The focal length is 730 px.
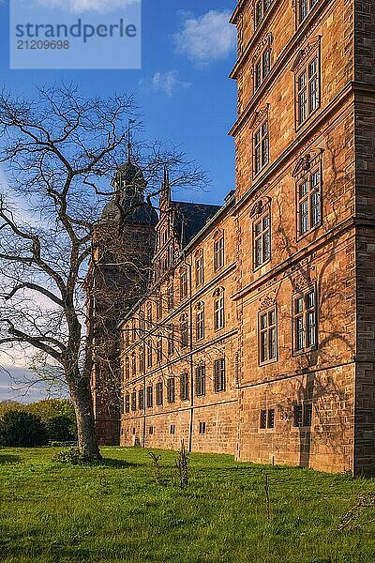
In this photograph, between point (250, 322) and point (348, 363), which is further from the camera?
point (250, 322)

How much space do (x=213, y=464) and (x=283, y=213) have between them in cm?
843

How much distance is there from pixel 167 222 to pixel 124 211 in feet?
81.3

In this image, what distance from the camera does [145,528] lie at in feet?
37.7

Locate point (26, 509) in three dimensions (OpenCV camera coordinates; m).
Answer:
(-2.84, 4.03, 12.97)

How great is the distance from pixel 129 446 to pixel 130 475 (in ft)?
135

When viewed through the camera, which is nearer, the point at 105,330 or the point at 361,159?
the point at 361,159

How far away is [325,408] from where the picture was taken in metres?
19.6

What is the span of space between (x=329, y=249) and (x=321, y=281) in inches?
40.1

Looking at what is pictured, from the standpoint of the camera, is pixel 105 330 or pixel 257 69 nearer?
pixel 105 330

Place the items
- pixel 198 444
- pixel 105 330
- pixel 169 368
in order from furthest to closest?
pixel 169 368
pixel 198 444
pixel 105 330

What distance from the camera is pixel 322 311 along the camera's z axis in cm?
2028

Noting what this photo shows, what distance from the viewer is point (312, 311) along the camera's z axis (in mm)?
21234

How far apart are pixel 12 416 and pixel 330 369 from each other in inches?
1270

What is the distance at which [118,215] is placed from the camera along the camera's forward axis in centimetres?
2497

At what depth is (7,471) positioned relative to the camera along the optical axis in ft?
67.9

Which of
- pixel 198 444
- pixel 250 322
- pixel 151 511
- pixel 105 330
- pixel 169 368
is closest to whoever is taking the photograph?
pixel 151 511

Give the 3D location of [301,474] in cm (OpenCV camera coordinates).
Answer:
(285, 483, 1839)

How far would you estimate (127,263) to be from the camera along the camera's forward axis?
23.5 meters

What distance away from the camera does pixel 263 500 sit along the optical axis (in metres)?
13.4

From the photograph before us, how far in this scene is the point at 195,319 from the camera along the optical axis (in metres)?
41.5

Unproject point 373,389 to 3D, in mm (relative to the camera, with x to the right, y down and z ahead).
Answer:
(4560, 2653, 17984)

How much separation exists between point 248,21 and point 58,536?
2340 cm
